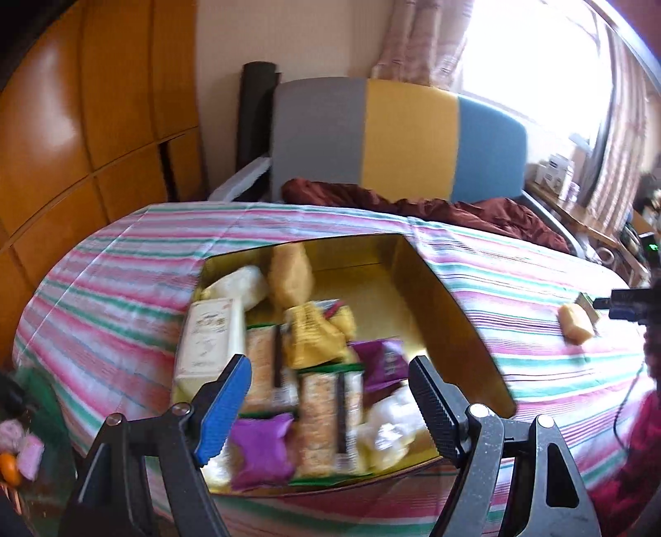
In terms of distance from the camera, does point (x=346, y=72) exceed point (x=291, y=475)? -> Yes
Find the distance between point (x=274, y=493) and the camera. A rough figure will do. -> 6 inches
Depth ordering question: point (x=393, y=454) in front of point (x=446, y=151) relative to the camera? -> Yes
How far back from the lens is point (x=528, y=376)? A rough figure will do. -> 9 inches
how far away is point (x=138, y=134) from the camera in this shot
A rough figure will do. -> 26 inches
